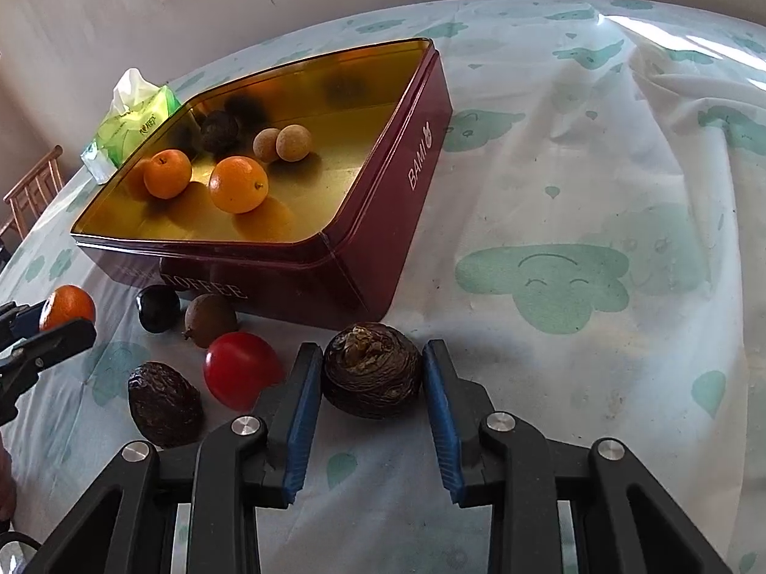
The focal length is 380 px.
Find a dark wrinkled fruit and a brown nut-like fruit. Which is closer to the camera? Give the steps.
Dark wrinkled fruit: pixel (370, 378), depth: about 10.9 cm
Brown nut-like fruit: pixel (265, 152), depth: about 24.4 cm
Comparison: 10.9 < 24.4
Closer to the camera: dark wrinkled fruit
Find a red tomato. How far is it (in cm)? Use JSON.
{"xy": [242, 364], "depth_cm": 12.4}
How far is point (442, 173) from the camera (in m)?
0.19
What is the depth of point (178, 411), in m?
0.12
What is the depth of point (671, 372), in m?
0.09
